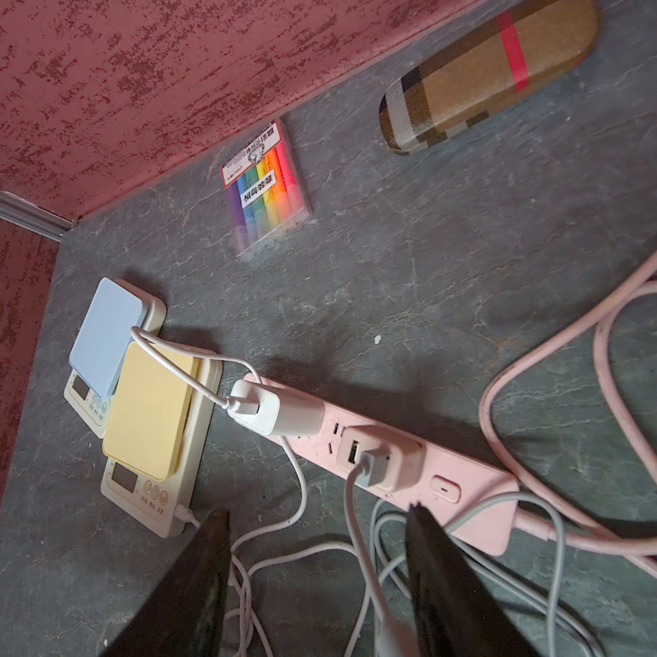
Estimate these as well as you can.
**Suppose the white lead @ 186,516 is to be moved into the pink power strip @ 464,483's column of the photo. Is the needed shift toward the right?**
Yes

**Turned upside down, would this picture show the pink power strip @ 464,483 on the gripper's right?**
No

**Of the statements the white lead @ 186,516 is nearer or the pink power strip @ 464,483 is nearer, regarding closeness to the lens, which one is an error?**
The white lead is nearer

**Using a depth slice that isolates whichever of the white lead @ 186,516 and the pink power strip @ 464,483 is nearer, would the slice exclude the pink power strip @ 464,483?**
No

